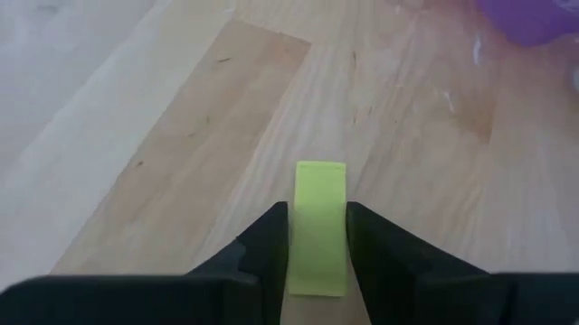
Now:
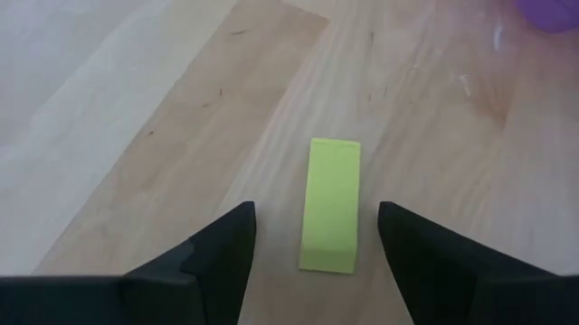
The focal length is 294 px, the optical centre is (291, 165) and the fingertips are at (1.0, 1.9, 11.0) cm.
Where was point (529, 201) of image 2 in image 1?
[517, 213]
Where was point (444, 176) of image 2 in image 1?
[432, 192]
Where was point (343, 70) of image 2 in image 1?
[327, 93]
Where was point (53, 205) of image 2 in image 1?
[41, 244]
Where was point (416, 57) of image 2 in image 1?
[399, 76]
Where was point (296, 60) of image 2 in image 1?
[281, 86]
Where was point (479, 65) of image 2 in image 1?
[460, 80]
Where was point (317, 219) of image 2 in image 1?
[304, 244]
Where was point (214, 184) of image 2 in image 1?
[203, 213]
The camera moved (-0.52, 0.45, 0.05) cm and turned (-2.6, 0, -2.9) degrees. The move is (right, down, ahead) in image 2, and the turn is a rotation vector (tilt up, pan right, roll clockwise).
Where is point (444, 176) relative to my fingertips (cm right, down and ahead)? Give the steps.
Match in image 1: (432, 192)
Lens distortion: small
Without the rotation = (432, 192) rotated by (2.6, 0, 2.9) degrees = (430, 186)
Shift in x = 430 - 444 = -14 px
Pixels from centre = 430 - 291 = 139 px
Depth = (focal length × move right - pixels from centre × move ahead) / shift = (294 × (-0.52) - 139 × 0.05) / (-14) = (-152.88 - 6.95) / (-14) = -159.83 / (-14) = 11.4 cm
Right of the camera = (x - centre x) × depth / focal length = (444 - 291) × 11.4 / 294 = 5.9 cm
Down from the camera = (y - centre y) × depth / focal length = (176 - 165) × 11.4 / 294 = 0.4 cm
From the fingertips = (right, down, depth) - fingertips = (5.9, 0.4, 11.4) - (1.0, 1.9, 11.0) = (4.9, -1.5, 0.4) cm
Would the fingertips close on that exact spot? maybe
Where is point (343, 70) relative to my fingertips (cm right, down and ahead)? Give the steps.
Match in image 1: (327, 93)
Lens distortion: small
Without the rotation = (327, 93) rotated by (2.6, 0, 2.9) degrees = (331, 81)
Shift in x = 331 - 343 = -12 px
Pixels from centre = 331 - 291 = 40 px
Depth = (focal length × move right - pixels from centre × move ahead) / shift = (294 × (-0.52) - 40 × 0.05) / (-12) = (-152.88 - 2) / (-12) = -154.88 / (-12) = 12.9 cm
Right of the camera = (x - centre x) × depth / focal length = (343 - 291) × 12.9 / 294 = 2.3 cm
Down from the camera = (y - centre y) × depth / focal length = (70 - 165) × 12.9 / 294 = -4.2 cm
From the fingertips = (right, down, depth) - fingertips = (2.3, -4.2, 12.9) - (1.0, 1.9, 11.0) = (1.3, -6.1, 1.9) cm
Would the fingertips close on that exact spot? no
